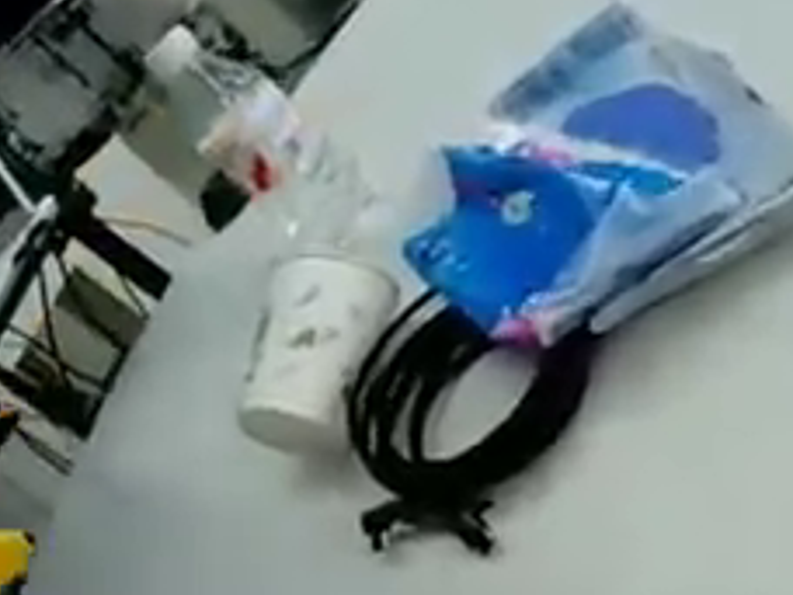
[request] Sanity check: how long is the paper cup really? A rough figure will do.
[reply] 0.09 m
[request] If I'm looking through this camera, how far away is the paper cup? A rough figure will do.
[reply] 0.33 m
